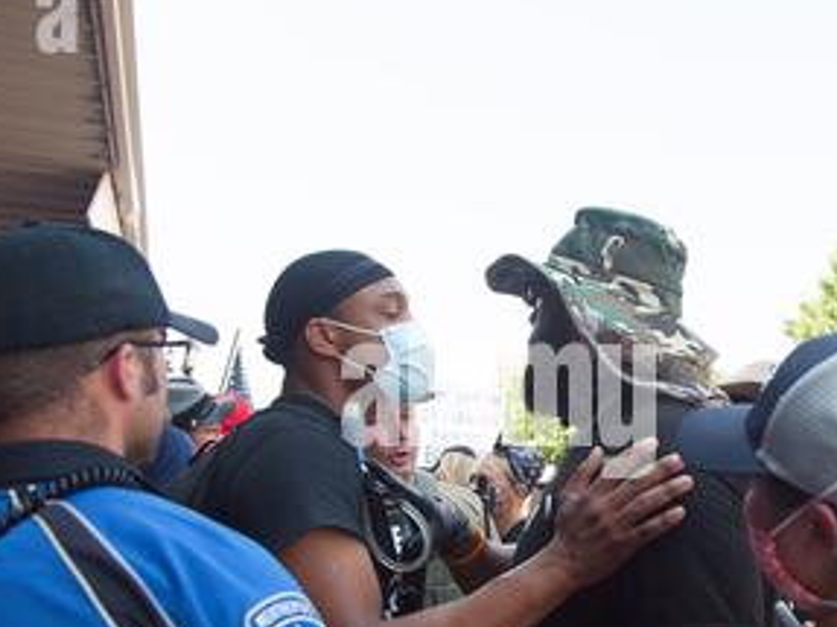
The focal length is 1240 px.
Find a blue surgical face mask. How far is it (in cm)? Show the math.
Pixel: (401, 360)
Edge pixels: (333, 319), (433, 395)
Apparent size = sqrt((433 - 333)**2 + (395 - 319)**2) = 126 px
True size ~ 16.8 cm
Depth = focal length * true size / apparent size = 1240 * 16.8 / 126 = 165.3 cm
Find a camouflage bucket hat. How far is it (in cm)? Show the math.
Pixel: (622, 298)
Edge pixels: (558, 243), (721, 395)
Apparent size = sqrt((721 - 558)**2 + (395 - 243)**2) = 223 px
True size ~ 25.7 cm
Depth = focal length * true size / apparent size = 1240 * 25.7 / 223 = 142.9 cm
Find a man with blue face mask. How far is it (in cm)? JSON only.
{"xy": [339, 491], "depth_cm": 135.5}
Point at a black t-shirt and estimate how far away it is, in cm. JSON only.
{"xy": [296, 503], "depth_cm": 132.2}
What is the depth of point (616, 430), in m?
1.35
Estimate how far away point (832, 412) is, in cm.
110.1
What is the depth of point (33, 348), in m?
1.10
